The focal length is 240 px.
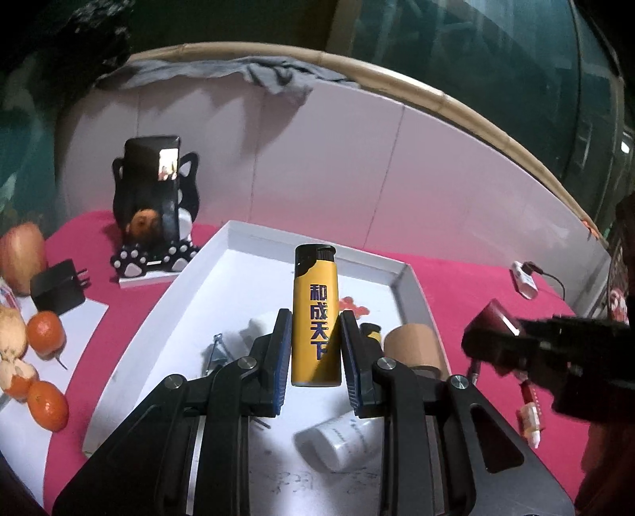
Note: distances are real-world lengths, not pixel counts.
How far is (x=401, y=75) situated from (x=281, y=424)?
1.550ft

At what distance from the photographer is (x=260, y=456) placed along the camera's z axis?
12.6 cm

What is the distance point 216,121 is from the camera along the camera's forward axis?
27.9 centimetres

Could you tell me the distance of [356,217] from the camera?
38.7cm

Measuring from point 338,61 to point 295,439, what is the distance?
17.60 inches

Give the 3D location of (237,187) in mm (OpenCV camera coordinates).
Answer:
(-112, -107, 337)

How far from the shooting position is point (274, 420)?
6.02 inches

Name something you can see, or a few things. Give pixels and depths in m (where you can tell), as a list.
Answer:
- black cat-shaped holder (154,258): 0.224 m
- small white bottle (337,441): 0.122 m
- yellow lighter (316,318): 0.115 m
- white tray (413,285): 0.290 m
- apple (22,253)
- white power strip (524,280)

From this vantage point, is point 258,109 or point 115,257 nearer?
point 115,257

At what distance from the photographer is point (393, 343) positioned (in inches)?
7.79

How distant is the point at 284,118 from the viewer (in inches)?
11.48

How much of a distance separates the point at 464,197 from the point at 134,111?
1.895ft

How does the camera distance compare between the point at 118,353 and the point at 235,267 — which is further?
the point at 235,267

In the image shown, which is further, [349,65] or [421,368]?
[349,65]

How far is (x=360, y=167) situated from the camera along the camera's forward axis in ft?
1.121

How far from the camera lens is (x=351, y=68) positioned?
281mm

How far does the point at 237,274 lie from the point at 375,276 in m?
0.182

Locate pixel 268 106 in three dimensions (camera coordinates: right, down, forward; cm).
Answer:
(-6.0, -20.8, 27.9)
